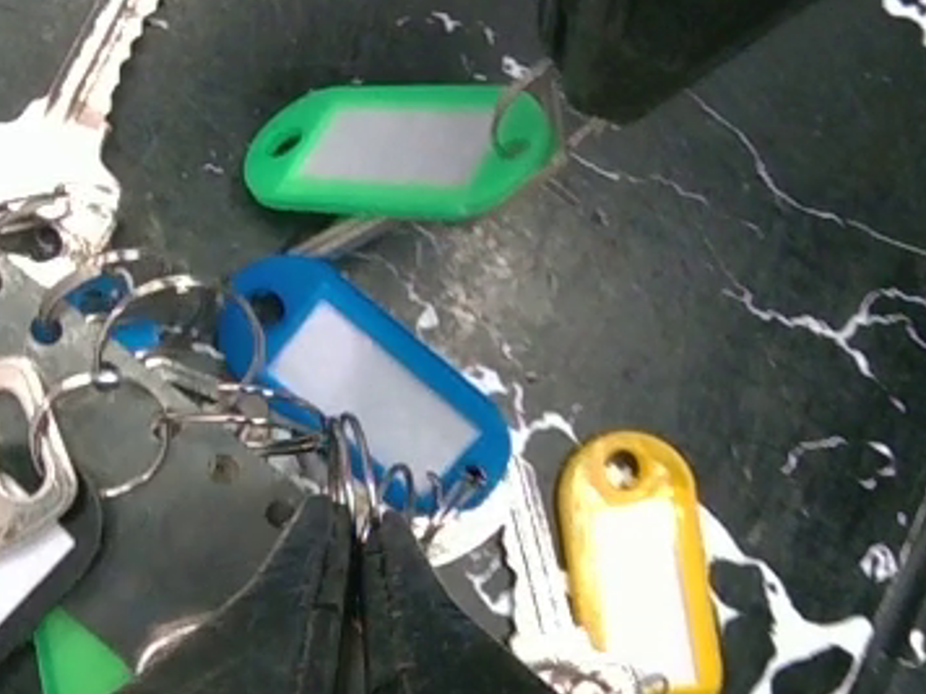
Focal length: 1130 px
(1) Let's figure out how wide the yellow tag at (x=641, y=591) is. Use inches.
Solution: Something like 0.9 in.
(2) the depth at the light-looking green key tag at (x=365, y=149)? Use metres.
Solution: Around 0.154 m.
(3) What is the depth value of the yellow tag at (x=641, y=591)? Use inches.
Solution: Roughly 7.1 in from the viewpoint.
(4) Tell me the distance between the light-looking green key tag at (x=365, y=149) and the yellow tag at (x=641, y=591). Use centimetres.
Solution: Around 8.2 cm.
